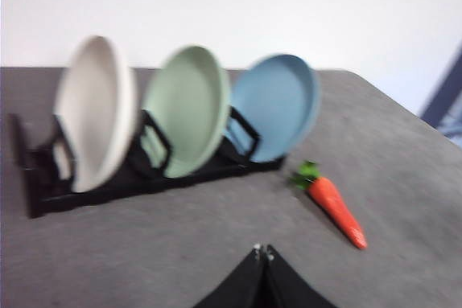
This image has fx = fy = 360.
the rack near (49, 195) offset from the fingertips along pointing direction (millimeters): 313
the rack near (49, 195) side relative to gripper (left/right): left
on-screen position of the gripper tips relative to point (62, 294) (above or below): above
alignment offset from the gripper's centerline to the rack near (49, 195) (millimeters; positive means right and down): -269, 103
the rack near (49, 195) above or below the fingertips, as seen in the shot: above
